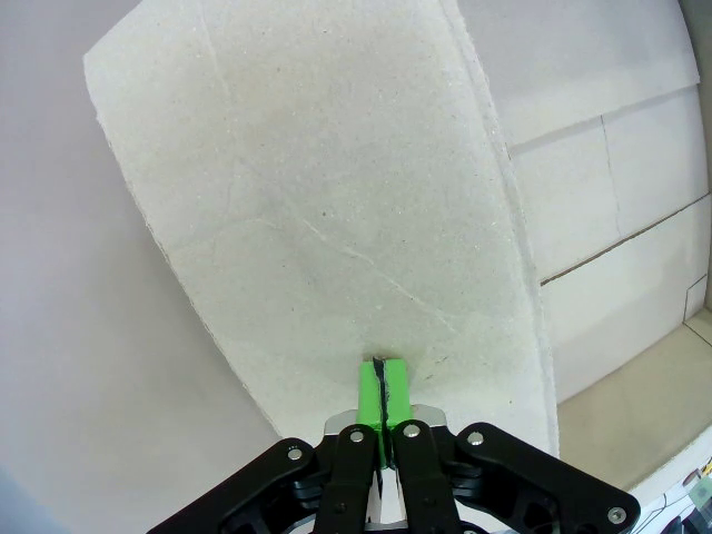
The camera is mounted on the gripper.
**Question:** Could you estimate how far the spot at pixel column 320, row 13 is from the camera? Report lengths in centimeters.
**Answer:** 10.1

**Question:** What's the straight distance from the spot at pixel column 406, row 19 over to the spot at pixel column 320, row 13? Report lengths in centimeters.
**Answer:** 2.6

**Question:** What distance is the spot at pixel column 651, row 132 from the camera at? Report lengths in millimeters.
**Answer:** 220

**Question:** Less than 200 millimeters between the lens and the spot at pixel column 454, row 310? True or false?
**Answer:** True.

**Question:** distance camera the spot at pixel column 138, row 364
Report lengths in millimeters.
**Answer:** 230

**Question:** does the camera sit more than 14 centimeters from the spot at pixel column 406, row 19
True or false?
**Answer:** False.

